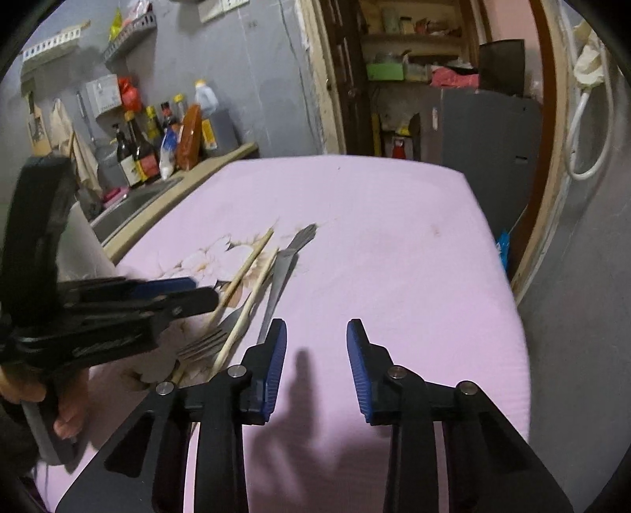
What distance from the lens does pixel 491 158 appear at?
731 millimetres

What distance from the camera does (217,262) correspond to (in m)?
0.235

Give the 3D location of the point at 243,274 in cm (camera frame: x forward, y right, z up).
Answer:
(21.6, -6.3, -0.9)

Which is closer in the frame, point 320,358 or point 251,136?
point 320,358

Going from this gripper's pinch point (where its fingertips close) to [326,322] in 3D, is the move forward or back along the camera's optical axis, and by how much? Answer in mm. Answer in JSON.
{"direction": "forward", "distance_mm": 35}

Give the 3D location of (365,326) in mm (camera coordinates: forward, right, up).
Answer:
(156, 35, -42)

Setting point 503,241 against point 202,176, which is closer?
point 202,176

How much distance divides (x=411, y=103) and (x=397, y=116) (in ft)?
0.534

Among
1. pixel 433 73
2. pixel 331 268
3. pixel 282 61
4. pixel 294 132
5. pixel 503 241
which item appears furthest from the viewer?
pixel 433 73

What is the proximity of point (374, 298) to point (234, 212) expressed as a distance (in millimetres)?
228

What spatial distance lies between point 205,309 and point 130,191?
0.809 metres

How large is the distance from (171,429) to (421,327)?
5.83 inches

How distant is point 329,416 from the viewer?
11.5 cm

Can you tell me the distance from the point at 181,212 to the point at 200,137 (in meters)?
0.369

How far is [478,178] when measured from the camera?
809mm

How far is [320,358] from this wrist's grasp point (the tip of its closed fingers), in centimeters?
2.7

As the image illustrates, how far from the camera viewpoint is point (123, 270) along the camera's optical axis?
0.885ft

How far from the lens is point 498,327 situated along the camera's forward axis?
4.95 inches

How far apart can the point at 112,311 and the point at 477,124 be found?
43.12 inches

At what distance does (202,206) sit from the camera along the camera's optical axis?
35.5 cm

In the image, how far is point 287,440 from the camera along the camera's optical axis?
107 millimetres

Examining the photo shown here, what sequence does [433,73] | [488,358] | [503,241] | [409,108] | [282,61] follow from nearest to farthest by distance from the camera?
[488,358], [282,61], [503,241], [433,73], [409,108]

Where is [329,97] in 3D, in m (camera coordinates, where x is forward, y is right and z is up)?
(0.531, 0.043, 0.437)

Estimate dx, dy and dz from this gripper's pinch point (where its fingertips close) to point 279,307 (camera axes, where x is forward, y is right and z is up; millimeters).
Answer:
(53, -27, 3)

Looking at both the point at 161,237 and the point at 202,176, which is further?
the point at 202,176

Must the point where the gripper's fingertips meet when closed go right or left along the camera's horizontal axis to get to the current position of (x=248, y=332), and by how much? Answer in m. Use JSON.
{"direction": "left", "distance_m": 0.049}

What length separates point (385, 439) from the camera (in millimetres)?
98
